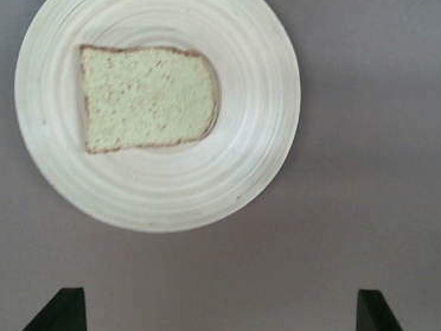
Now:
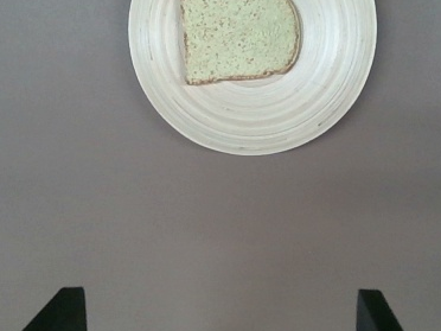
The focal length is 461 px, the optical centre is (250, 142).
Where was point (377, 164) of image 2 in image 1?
[297, 232]
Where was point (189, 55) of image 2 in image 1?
[90, 120]
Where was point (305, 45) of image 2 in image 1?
[223, 111]
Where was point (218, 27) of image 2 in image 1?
[125, 90]
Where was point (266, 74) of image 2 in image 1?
[180, 142]
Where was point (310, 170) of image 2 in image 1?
[226, 240]
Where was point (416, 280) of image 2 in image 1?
out of view
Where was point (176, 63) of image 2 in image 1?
[74, 128]
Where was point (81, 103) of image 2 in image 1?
out of view
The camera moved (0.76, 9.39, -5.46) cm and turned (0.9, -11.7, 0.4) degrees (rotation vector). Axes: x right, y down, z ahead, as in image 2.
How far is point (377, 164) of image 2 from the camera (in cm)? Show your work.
Same point in image 1: (297, 232)
Lens distortion: small
Corrected for the turn = (297, 232) rotated by (-0.9, 11.7, -0.4) degrees = (397, 243)
Parallax in y = 243 - 164 = 79 px
Pixels from centre = 243 - 142 = 101 px
Depth = (focal length * move down - pixels from centre * move ahead) / parallax = (461 * 9.39 - 101 * (-5.46)) / 79 = (4328.79 - (-551.46)) / 79 = 4880.25 / 79 = 61.8 cm
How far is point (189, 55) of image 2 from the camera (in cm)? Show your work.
Same point in image 1: (90, 120)
Lens distortion: small
Corrected for the turn = (90, 120) rotated by (-0.9, 11.7, -0.4) degrees = (190, 129)
Parallax in y = 129 - 55 = 74 px
Pixels from centre = 129 - 142 = -13 px
Depth = (focal length * move down - pixels from centre * move ahead) / parallax = (461 * 9.39 - (-13) * (-5.46)) / 74 = (4328.79 - 70.98) / 74 = 4257.81 / 74 = 57.5 cm
